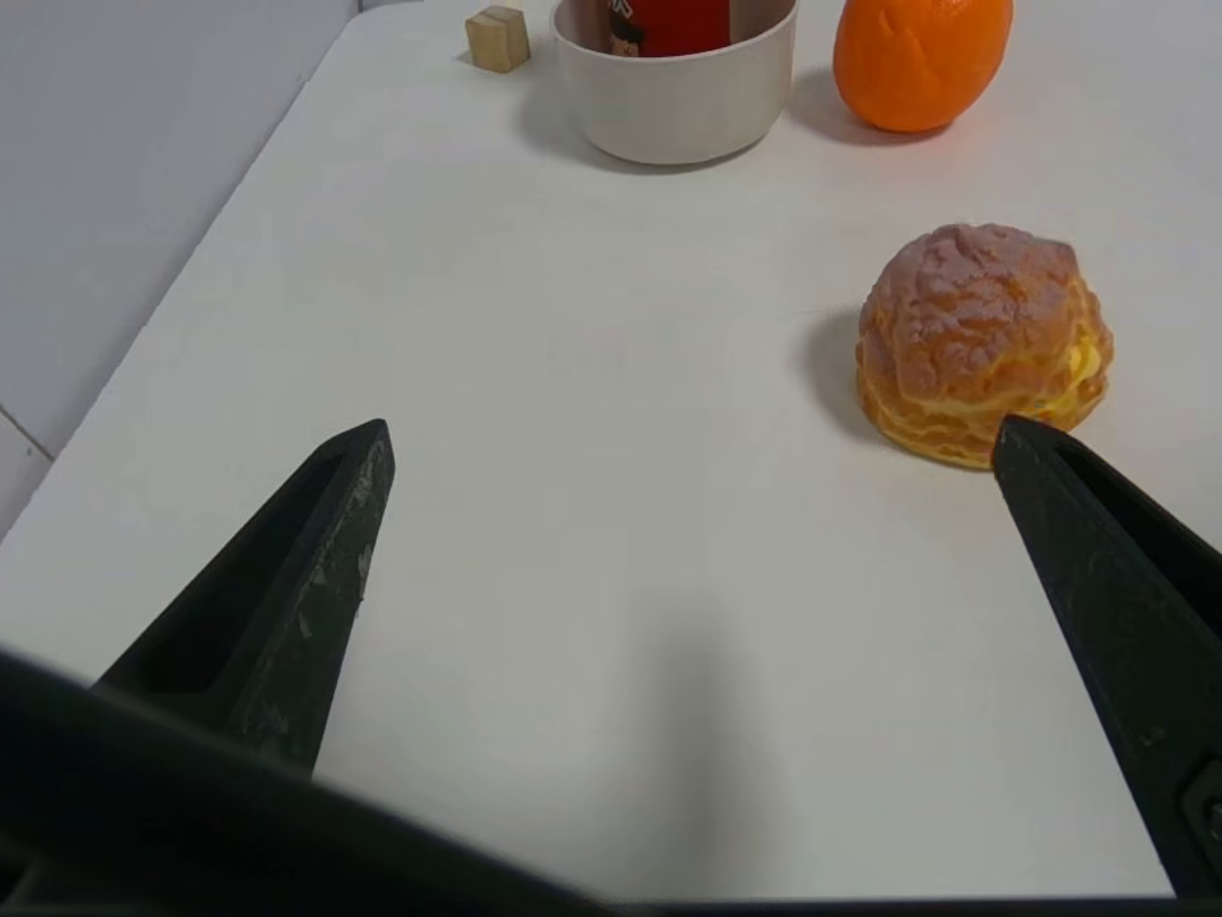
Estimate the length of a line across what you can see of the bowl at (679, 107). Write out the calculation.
True size ≈ 10.4 cm
Edge pixels: (559, 82), (791, 82)
Apparent size = 791 - 559 = 232 px
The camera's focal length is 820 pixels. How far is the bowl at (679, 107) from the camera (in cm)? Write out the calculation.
Depth = focal length * true size / apparent size = 820 * 10.4 / 232 = 36.8 cm
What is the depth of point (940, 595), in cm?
22.7
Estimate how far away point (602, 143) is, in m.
0.377
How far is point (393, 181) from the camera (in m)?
0.402
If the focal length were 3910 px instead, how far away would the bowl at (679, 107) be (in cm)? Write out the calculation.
Depth = focal length * true size / apparent size = 3910 * 10.4 / 232 = 175.3 cm
